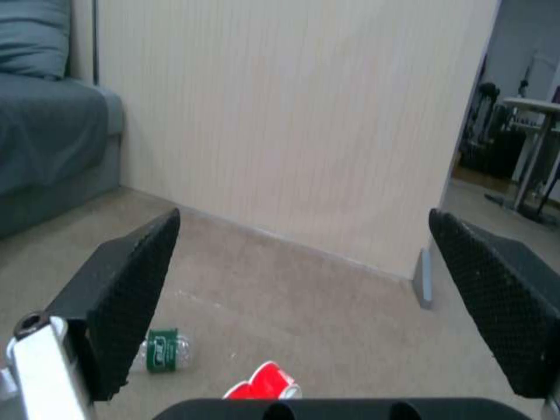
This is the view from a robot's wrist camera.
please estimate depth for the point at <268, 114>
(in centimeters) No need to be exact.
105 centimetres
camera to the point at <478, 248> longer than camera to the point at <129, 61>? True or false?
false
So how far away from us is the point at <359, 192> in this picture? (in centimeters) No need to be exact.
107 centimetres
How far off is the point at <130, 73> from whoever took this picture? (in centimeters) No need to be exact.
110 centimetres
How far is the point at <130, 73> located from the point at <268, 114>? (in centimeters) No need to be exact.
56 centimetres
